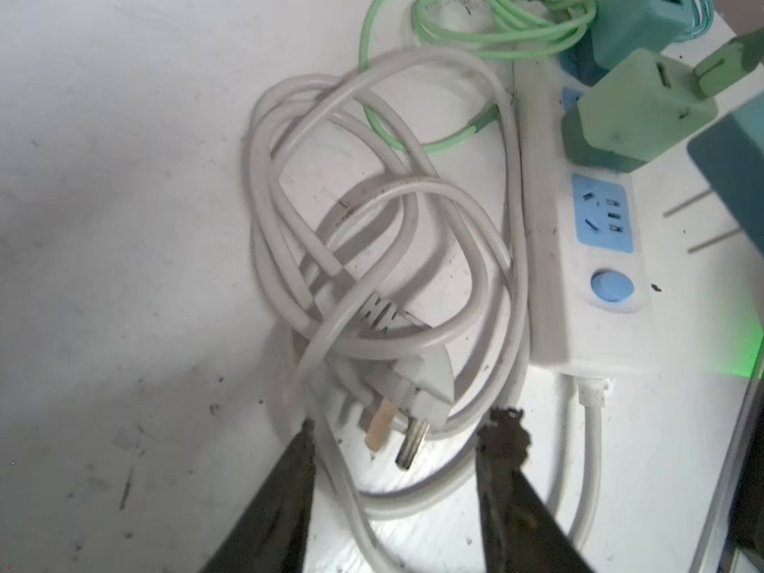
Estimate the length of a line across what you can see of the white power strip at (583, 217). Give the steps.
Actual size: about 5.4 cm
Opposite edges: (526, 221), (635, 214)
Apparent size = sqrt((635 - 526)^2 + (221 - 214)^2) = 109 px
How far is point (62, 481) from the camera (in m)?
0.12
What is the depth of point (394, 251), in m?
0.15
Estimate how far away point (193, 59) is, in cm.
16.8
